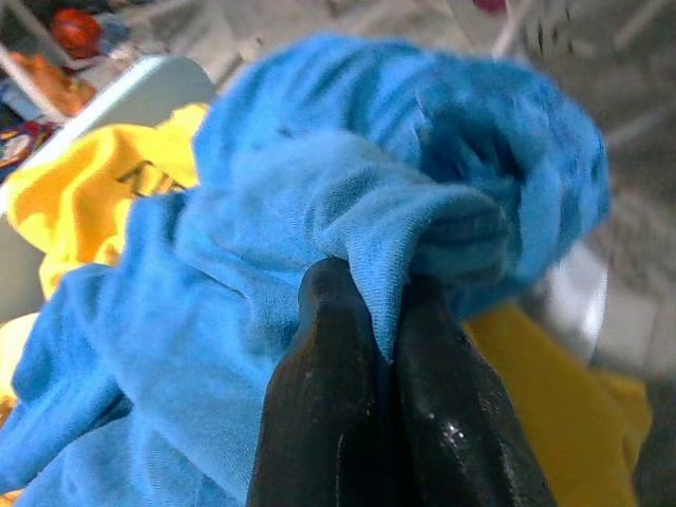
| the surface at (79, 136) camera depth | 318 millimetres |
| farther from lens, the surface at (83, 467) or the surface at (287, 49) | the surface at (287, 49) |
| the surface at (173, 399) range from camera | 123 millimetres |
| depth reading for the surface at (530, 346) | 186 millimetres |
